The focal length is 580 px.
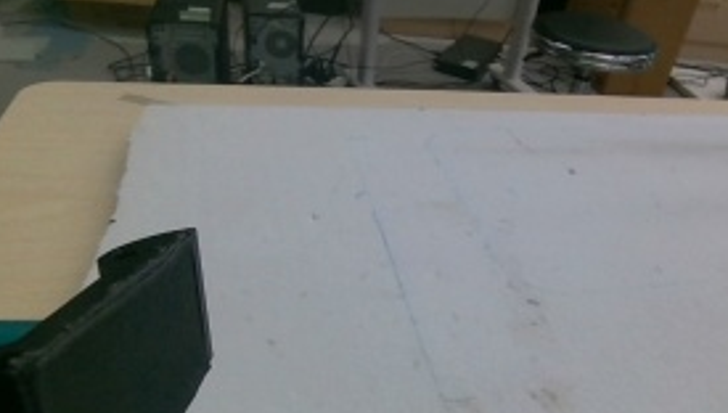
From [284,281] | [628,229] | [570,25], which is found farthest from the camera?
[570,25]

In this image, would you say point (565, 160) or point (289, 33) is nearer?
point (565, 160)

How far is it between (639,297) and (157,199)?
25.5cm

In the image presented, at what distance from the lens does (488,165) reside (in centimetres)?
37.6

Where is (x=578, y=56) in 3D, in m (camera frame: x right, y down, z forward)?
(0.518, -0.361, 1.348)

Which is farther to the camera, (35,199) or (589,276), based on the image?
(35,199)

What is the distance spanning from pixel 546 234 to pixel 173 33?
1326 mm

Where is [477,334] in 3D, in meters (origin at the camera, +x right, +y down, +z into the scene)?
(0.051, 0.057, 0.249)

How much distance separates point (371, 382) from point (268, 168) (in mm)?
165

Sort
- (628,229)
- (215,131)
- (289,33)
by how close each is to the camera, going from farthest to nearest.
1. (289,33)
2. (215,131)
3. (628,229)

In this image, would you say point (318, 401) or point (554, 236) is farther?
point (554, 236)

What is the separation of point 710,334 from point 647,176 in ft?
0.51

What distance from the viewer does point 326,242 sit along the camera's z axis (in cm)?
29.6

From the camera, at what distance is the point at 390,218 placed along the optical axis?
1.037 feet

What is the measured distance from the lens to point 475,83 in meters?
2.19

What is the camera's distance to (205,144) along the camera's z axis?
1.199ft

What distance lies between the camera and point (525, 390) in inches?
8.85

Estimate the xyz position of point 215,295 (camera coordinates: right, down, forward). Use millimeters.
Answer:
(-64, 39, 259)

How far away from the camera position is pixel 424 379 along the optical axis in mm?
227

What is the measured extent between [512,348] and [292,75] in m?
1.55

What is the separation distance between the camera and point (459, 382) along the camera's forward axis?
227mm

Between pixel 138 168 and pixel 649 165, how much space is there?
1.109 ft

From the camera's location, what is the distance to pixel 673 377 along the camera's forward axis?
234 millimetres
